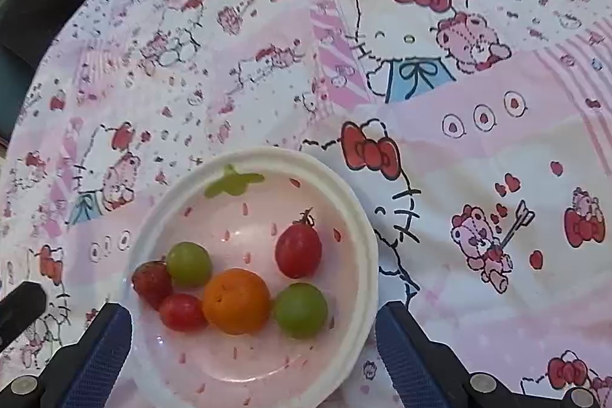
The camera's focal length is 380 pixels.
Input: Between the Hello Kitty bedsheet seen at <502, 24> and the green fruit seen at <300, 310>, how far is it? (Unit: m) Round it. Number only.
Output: 0.24
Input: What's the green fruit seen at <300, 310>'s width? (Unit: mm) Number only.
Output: 31
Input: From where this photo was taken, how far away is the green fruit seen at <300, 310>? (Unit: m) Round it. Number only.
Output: 0.21
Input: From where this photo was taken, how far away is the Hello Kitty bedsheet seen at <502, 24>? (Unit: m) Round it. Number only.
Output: 0.20
